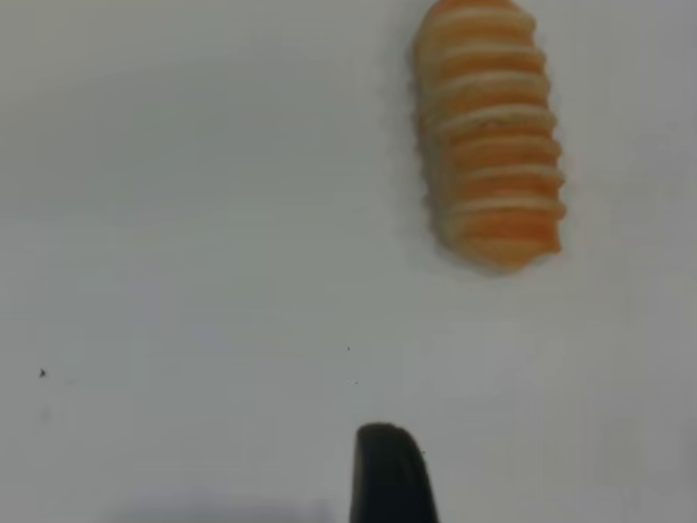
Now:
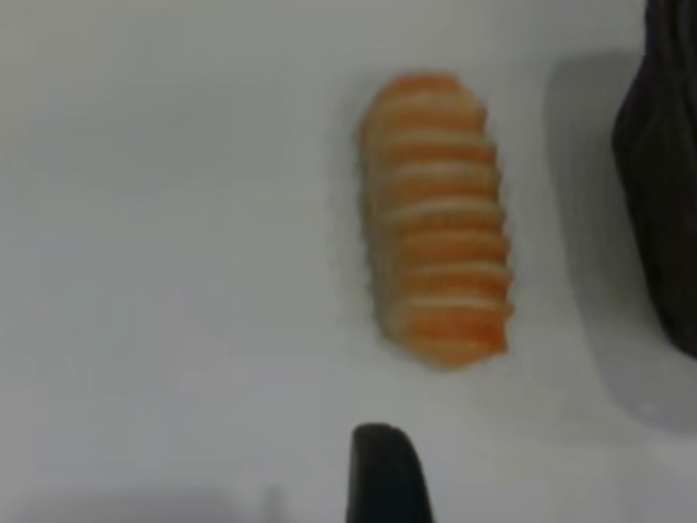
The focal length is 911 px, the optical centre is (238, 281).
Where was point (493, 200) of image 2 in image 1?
[542, 107]
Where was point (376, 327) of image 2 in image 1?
[433, 236]
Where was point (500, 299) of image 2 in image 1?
[551, 199]
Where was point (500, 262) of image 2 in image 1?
[550, 164]
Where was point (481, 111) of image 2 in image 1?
[529, 23]
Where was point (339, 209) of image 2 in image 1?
[394, 127]
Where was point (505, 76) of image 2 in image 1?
out of view
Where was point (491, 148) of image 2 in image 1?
[540, 58]
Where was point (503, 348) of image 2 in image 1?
[557, 247]
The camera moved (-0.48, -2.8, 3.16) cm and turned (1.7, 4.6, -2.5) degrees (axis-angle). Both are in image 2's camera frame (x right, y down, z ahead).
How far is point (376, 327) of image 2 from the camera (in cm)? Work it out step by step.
Match in image 1: (433, 236)
Lens distortion: small
With the camera's turn undone = (433, 236) rotated by (-1.7, -4.6, 2.5) degrees = (359, 270)
Shift in y = 270 − 327 = -57 px
Pixels from centre = 270 − 281 = -11 px
Depth = (focal length × move down − pixels from centre × move ahead) ÷ shift = (911 × (-2.8) − (-11) × 3.16) ÷ (-57) = (-2550.8 − (-34.76)) ÷ (-57) = -2516.04 ÷ (-57) = 44.1 cm
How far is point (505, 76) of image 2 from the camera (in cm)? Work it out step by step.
Match in image 1: out of view, so can't triangulate
Estimated depth ≈ 49.8 cm
